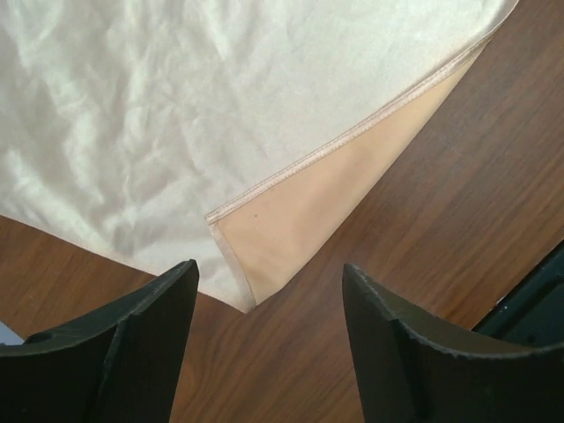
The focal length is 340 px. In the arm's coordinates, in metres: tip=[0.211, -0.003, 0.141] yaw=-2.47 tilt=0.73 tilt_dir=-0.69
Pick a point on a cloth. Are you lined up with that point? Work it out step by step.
Cloth: pixel (153, 115)
Going straight down, the gripper lands at: (304, 224)
Error right in the picture ~ -0.124 m
Error up in the picture ~ 0.087 m
Picture right, in the arm's axes = (cos(yaw), sin(yaw)) = (cos(-2.47), sin(-2.47)) = (-0.783, -0.622)
Picture up, in the arm's axes = (-sin(yaw), cos(yaw)) = (0.622, -0.783)
Move = error right * picture right + error up * picture up = -0.124 * (-0.783, -0.622) + 0.087 * (0.622, -0.783) = (0.151, 0.009) m
Goal = tip + move = (0.211, -0.003) + (0.151, 0.009) = (0.362, 0.006) m
Length of the move = sqrt(0.151**2 + 0.009**2) = 0.151 m
Lined up (within 0.02 m)? 0.151 >= 0.02, so no
